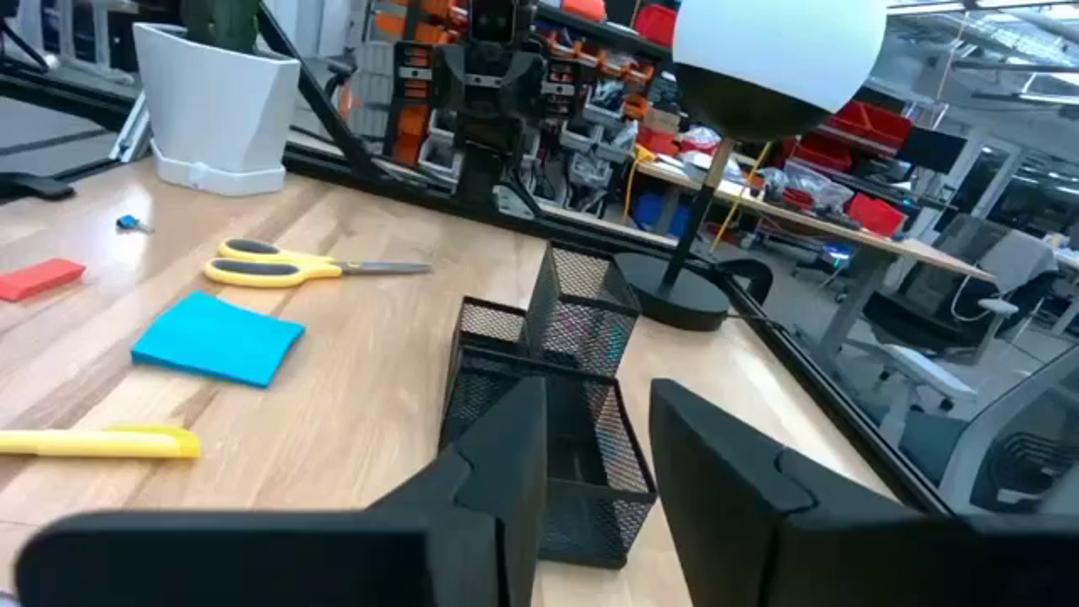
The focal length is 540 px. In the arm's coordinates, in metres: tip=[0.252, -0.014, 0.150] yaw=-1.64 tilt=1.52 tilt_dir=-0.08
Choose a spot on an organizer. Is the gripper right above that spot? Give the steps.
Organizer: pixel (582, 309)
Where the gripper would land: below the image
Offset right in the image ≈ 0.033 m
Offset up in the image ≈ 0.207 m
Image right, in the arm's axes = (cos(yaw), sin(yaw)) = (cos(-1.64), sin(-1.64)) = (-0.069, -0.998)
Image up, in the arm's axes = (-sin(yaw), cos(yaw)) = (0.998, -0.069)
Move = offset right × image right + offset up × image up = 0.033 × (-0.069, -0.998) + 0.207 × (0.998, -0.069) = (0.204, -0.047) m
New position = tip + move = (0.252, -0.014) + (0.204, -0.047) = (0.456, -0.061) m
Distance to move = √(0.204² + (-0.047)²) = 0.209 m
Lined up (within 0.02 m)? 0.209 ≥ 0.02, so no
